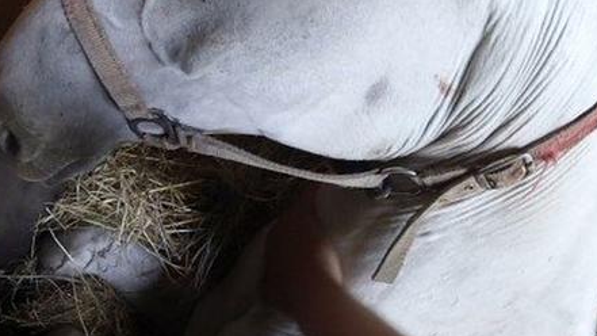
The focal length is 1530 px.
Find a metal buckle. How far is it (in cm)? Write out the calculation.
Pixel: (157, 128)
Opposite edges: (127, 121), (179, 134)
Span in the image = √((179 − 127)² + (134 − 121)²) = 54 px
True span ≈ 5.5 cm
Depth = focal length × true span / span in the image = 1530 × 5.5 / 54 = 155.8 cm
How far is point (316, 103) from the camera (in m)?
1.509
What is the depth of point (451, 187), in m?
1.569
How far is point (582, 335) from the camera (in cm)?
167.9
